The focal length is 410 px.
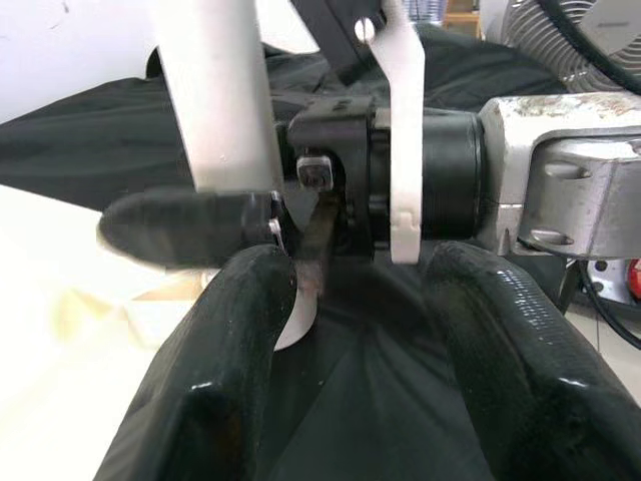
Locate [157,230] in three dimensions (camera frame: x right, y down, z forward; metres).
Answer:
(-0.053, -0.002, 0.131)

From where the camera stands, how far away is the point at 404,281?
24.3 cm

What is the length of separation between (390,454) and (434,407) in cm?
3.0

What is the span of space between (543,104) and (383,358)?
0.438ft

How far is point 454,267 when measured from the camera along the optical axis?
83 mm

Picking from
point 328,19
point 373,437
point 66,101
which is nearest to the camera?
point 328,19

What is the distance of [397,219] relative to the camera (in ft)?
0.43

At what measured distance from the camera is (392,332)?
0.22m

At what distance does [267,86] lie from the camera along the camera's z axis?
148 millimetres

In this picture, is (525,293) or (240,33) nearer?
(525,293)

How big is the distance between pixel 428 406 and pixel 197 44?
0.558 ft

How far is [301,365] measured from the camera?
0.670ft

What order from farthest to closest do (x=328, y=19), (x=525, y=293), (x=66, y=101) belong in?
(x=66, y=101) > (x=328, y=19) > (x=525, y=293)

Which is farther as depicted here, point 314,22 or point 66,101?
point 66,101

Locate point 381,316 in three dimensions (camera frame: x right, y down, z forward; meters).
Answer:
(0.032, 0.043, 0.225)

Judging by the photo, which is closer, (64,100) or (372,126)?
(372,126)

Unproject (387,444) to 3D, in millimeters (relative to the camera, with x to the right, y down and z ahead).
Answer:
(27, 87, 172)

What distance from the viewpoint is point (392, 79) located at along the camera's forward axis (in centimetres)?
11.4

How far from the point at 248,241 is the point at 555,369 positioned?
0.299 feet

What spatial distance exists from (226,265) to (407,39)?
7.5 cm

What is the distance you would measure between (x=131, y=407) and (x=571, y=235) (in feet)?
0.41

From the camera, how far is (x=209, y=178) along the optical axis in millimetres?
149

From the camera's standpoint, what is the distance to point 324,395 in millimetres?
192
